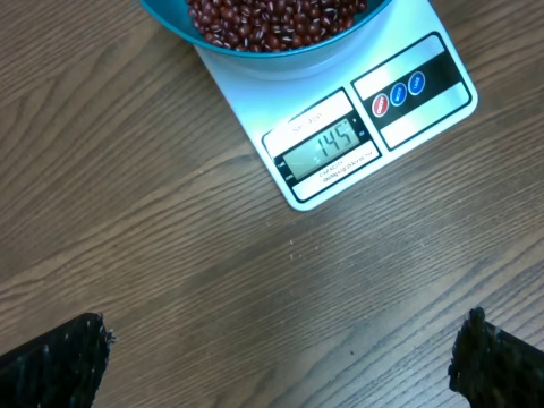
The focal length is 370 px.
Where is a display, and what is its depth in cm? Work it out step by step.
Pixel: (320, 151)
Edges: (289, 168), (353, 130)
Apparent size = sqrt((353 - 289)^2 + (168 - 130)^2) = 74 px
Physical size: about 5.2 cm
Distance from the camera = focal length * physical size / apparent size = 370 * 5.2 / 74 = 26.0 cm
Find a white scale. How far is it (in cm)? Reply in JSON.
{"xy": [332, 122], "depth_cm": 25.7}
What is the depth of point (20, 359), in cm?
6.7
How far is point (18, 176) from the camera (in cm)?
29.3
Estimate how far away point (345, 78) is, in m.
0.252
